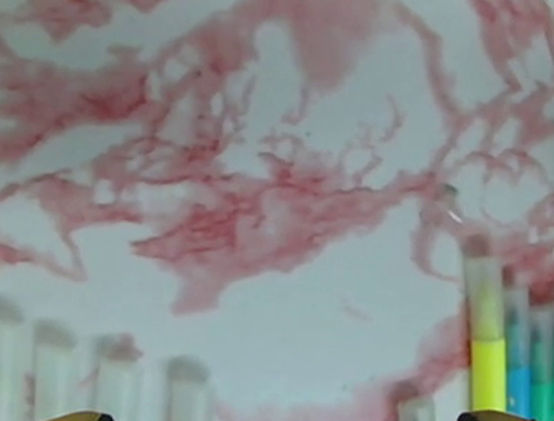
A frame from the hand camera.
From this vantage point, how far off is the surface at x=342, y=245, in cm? 22.3 centimetres, roughly.
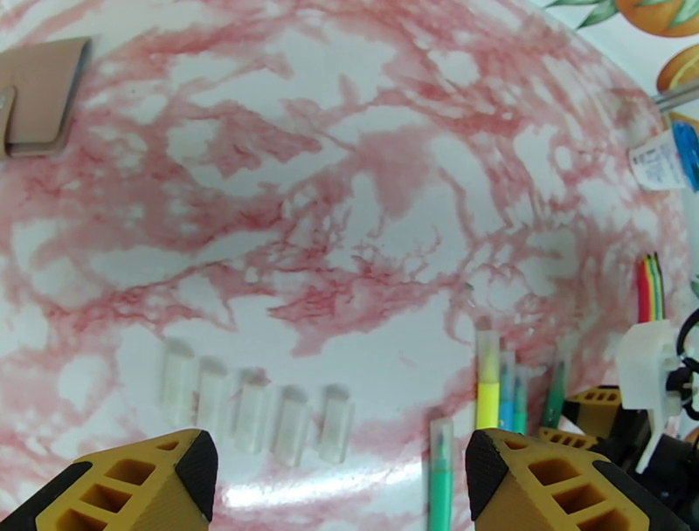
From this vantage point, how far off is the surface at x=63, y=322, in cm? 15.2 centimetres, roughly.
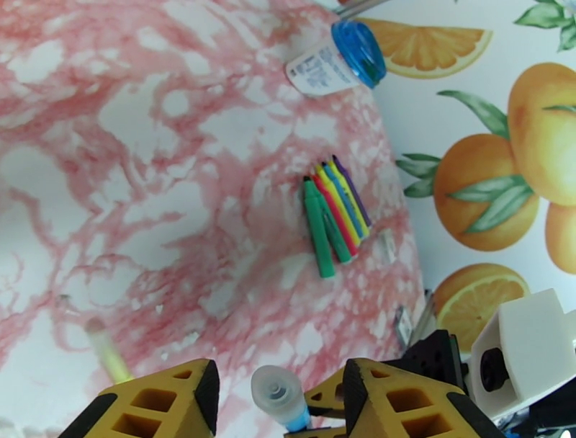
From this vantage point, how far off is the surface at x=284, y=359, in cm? 29.1 centimetres, roughly.
